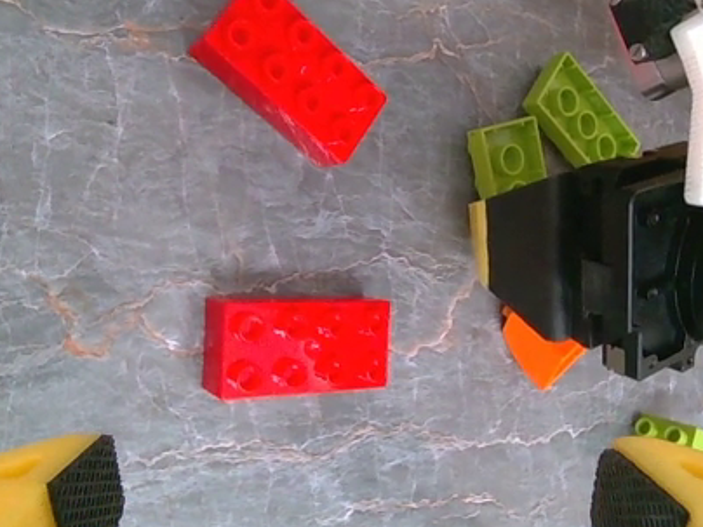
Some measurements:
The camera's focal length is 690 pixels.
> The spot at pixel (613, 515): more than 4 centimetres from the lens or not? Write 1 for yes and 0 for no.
1
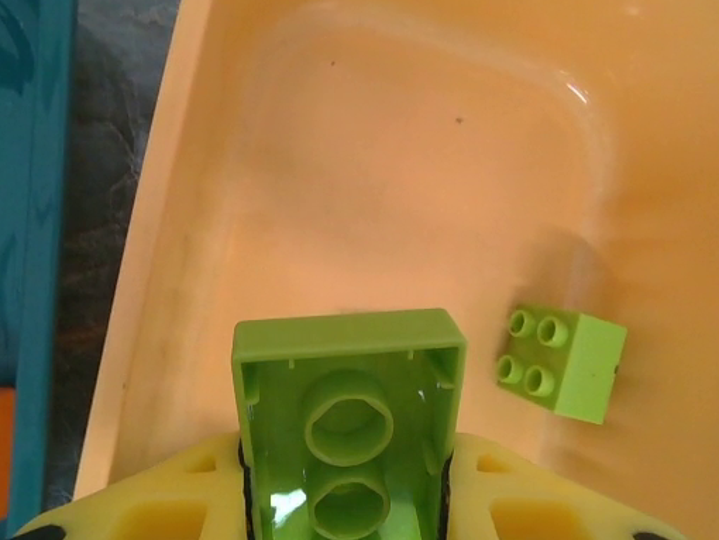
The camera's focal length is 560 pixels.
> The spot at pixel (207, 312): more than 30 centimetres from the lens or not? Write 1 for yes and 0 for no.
0
